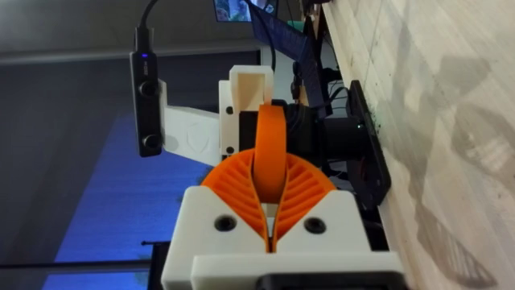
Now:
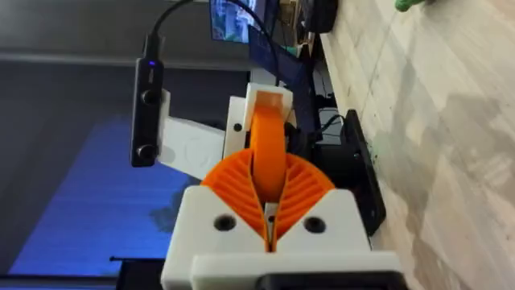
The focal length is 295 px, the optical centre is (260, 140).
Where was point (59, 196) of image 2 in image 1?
[89, 189]
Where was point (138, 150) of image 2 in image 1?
[144, 140]
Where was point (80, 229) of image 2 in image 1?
[111, 217]
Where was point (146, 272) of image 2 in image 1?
hidden
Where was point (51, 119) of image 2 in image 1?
[73, 116]
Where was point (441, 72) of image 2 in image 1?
[434, 33]
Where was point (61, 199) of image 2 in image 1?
[91, 191]
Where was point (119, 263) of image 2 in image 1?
[150, 246]
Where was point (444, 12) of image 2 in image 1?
out of view
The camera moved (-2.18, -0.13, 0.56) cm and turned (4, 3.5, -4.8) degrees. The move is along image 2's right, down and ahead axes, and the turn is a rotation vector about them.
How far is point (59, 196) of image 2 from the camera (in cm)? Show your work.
In image 1: (89, 189)
Lens distortion: small
Corrected for the turn = (89, 189) rotated by (-4, -3.5, 4.8) degrees = (57, 197)
Disparity in x = 57 - 59 = -2 px, too small to triangulate
Estimated depth ≈ 247.0 cm
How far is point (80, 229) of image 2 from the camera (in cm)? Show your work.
In image 1: (111, 217)
Lens distortion: small
Corrected for the turn = (111, 217) rotated by (-4, -3.5, 4.8) degrees = (77, 228)
Disparity in x = 77 - 80 = -3 px, too small to triangulate
Estimated depth ≈ 234.7 cm
